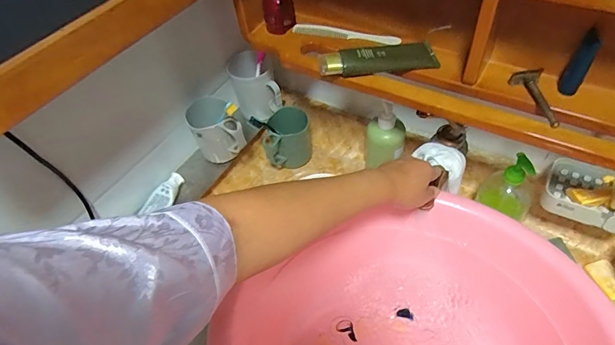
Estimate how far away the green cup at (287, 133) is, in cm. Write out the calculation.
Endpoints: (287, 106), (287, 169)
True size ≈ 13.3 cm
Apparent size = 169 − 106 = 63 px
Focal length ≈ 390 px
Depth = focal length × true size ÷ apparent size = 390 × 13.3 ÷ 63 = 82.3 cm
